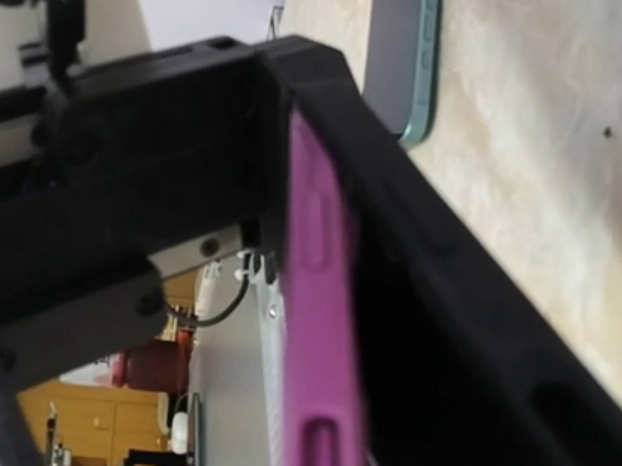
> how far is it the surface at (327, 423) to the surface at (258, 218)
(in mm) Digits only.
145
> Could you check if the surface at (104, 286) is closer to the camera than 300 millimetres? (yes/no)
Yes
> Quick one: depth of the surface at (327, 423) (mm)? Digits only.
71
